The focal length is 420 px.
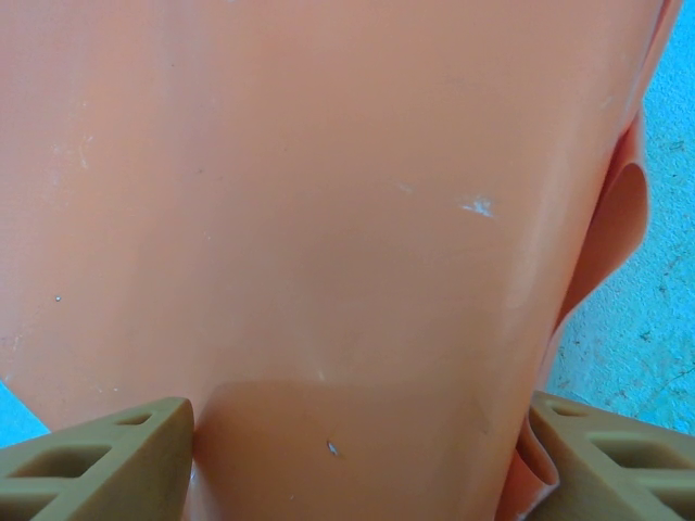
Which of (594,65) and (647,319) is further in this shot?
(647,319)

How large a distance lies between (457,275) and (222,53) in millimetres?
75

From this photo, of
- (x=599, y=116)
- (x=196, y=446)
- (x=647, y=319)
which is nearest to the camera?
(x=599, y=116)

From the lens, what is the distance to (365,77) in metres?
0.081

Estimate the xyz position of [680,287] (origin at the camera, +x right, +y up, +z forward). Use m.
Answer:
(0.089, -0.008, 0.110)

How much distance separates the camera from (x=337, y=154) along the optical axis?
82 mm

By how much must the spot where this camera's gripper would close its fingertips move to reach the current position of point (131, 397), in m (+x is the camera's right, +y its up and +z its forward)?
(-0.054, -0.001, 0.012)

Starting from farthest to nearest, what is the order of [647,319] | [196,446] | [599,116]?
[647,319] → [196,446] → [599,116]

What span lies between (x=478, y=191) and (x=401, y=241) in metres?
0.015

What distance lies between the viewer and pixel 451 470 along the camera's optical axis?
0.068m

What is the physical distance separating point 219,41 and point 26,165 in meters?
0.087

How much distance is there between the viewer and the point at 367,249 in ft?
0.253

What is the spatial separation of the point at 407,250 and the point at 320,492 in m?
0.047

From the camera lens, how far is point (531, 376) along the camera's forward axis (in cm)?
6.7

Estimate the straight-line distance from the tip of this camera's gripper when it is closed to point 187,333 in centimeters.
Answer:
4.0

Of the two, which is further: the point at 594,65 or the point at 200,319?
the point at 200,319

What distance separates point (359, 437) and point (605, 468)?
0.123ft

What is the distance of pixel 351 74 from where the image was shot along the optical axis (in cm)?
8.2

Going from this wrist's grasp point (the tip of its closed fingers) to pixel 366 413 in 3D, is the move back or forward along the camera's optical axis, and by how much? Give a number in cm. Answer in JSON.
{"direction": "back", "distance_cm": 2.0}

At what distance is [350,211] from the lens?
79 millimetres

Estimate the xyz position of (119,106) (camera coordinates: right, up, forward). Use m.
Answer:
(-0.063, 0.043, 0.118)

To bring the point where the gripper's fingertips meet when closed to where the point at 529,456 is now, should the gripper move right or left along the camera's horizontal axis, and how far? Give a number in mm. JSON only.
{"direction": "right", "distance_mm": 32}

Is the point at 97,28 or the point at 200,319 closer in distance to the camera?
the point at 200,319

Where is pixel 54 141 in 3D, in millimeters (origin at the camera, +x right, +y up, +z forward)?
(-91, 37, 132)

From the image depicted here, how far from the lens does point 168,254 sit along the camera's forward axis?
102 mm

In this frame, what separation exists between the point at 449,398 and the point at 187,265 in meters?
0.065

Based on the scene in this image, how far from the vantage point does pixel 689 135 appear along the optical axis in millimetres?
114
